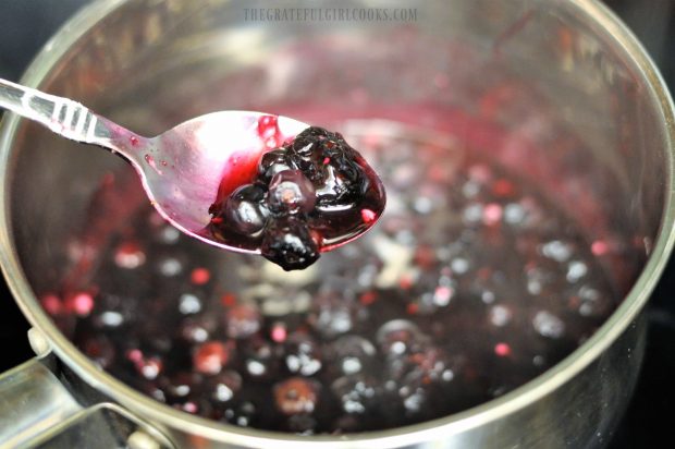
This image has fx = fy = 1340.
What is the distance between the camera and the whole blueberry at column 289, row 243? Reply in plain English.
From the viewpoint of this photo, the whole blueberry at column 289, row 243 is 29.6 cm away.
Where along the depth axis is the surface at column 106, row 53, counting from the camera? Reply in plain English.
From the lens, the surface at column 106, row 53 is about 35.6 cm away.
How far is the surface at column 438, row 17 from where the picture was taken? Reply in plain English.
The camera sees the surface at column 438, row 17 at a depth of 38.1 cm.
